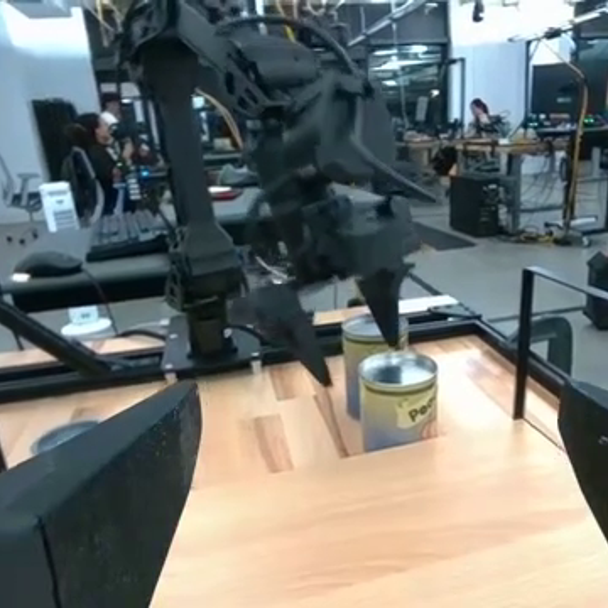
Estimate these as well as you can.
**Question:** Which side of the low teal can near 399,374 is its near side to the gripper, left or right, as the camera sees it?
(A) left
(B) right
**Answer:** A

**Question:** Which side of the low teal can near 399,374 would you tap to send it away from the middle of the picture, right or left?
(A) left
(B) right
**Answer:** A

